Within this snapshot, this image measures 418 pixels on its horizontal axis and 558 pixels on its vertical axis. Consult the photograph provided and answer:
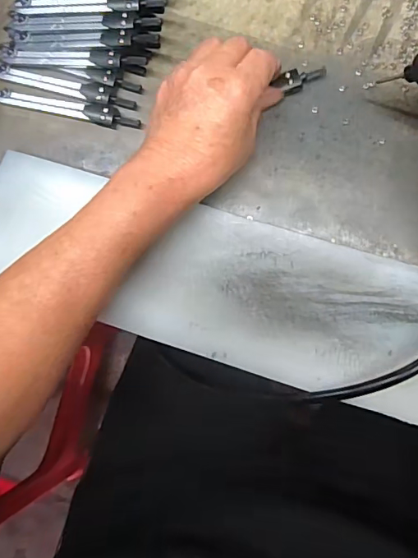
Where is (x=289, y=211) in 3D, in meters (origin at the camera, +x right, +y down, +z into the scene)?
(0.055, -0.049, 0.317)

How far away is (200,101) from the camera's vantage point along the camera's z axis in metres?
0.26

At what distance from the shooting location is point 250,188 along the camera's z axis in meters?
0.32

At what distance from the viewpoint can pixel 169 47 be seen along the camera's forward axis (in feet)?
1.07

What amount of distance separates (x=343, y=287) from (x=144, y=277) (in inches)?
5.04

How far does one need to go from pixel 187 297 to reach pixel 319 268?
0.288ft

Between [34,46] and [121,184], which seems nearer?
[121,184]

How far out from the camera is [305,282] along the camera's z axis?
0.31 metres

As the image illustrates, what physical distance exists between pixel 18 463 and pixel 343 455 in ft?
2.03

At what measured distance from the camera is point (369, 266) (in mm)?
305

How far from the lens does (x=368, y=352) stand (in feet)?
1.00

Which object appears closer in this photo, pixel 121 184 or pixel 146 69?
pixel 121 184

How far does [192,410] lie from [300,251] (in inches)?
7.75

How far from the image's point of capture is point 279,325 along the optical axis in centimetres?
31.1

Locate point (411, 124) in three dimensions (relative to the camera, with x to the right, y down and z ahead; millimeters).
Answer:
(139, -108, 309)

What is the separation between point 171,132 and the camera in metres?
0.27

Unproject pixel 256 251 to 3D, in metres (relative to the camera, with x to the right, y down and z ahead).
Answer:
(0.032, -0.021, 0.312)

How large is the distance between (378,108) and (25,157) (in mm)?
252

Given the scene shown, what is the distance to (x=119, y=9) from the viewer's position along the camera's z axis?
0.30m

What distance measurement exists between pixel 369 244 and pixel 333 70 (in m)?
0.12

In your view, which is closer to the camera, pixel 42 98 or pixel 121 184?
pixel 121 184
